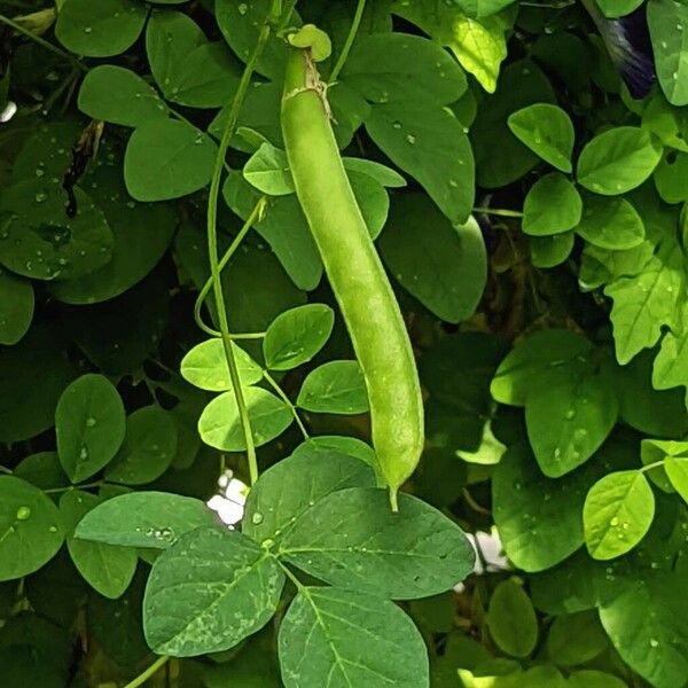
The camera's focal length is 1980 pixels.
### camera to the surface at (318, 381) distance pls
Report lengths in centimetres. Reply in plain English.
That's 53.0 cm.

### Find the real distance, not the image one, between the pea pod at (353, 272) and the broad oval leaf at (378, 545). Report lengths in centimetres. Reply in plain English.
6.3 cm or so.

### How far is the pea pod at (353, 272) from me, looking through this camera? Report lengths in centimetres. Reply in plain English.
Looks like 44.8 cm.

### Tell me which of the pale green leaf at (209, 593) and the surface at (532, 123) sits nearer to the lens. Reply in plain English.
The pale green leaf at (209, 593) is in front.

